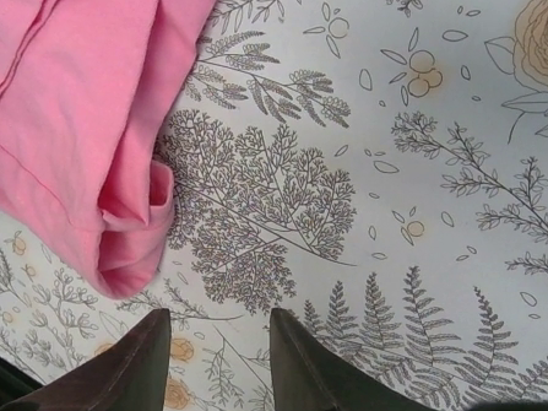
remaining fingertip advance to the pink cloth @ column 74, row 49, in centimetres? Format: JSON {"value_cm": 13.7}
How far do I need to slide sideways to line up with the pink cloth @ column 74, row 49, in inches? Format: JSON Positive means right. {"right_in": -2.7}
